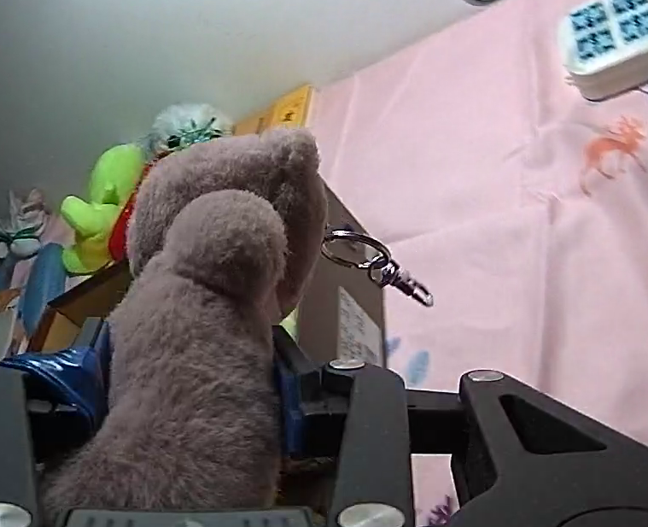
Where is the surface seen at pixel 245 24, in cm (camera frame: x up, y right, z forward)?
(28.4, -8.8, 72.0)

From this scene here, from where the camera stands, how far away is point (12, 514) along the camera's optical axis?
0.185ft

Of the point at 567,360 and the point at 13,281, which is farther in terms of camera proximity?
the point at 13,281

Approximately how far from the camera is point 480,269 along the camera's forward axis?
465 mm

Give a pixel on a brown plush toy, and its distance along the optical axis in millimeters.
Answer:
[215,297], 118 millimeters

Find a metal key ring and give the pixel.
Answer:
[349,246]

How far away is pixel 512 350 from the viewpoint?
0.405m

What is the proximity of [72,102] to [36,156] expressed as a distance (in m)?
0.168

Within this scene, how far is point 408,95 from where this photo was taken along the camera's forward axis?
0.653 meters

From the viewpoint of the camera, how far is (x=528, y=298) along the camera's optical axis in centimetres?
42.0

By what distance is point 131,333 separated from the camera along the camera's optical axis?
0.116 metres

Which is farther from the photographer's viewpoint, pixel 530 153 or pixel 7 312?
pixel 7 312

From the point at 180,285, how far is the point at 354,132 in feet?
1.892

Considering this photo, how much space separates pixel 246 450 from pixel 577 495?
0.057 meters

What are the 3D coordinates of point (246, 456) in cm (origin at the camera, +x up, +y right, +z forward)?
(-3.2, -1.2, 10.3)

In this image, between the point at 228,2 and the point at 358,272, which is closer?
the point at 358,272

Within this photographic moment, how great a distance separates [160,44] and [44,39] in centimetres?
17.5

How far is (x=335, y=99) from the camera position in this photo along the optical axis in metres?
0.744

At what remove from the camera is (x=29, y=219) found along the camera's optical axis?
1.039 meters
